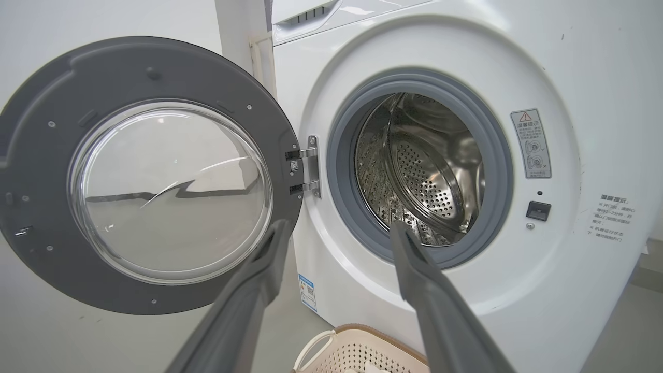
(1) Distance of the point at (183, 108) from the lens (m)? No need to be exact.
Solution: The camera is 0.39 m from the point at (183, 108).
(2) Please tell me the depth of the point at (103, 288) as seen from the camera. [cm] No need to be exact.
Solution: 39 cm or so.
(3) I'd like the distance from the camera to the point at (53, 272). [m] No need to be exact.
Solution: Looks like 0.35 m.
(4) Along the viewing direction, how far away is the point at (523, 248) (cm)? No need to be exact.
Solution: Roughly 33 cm from the viewpoint.
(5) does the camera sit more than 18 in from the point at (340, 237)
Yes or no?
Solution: yes
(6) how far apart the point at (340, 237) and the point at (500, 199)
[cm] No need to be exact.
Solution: About 34 cm apart.
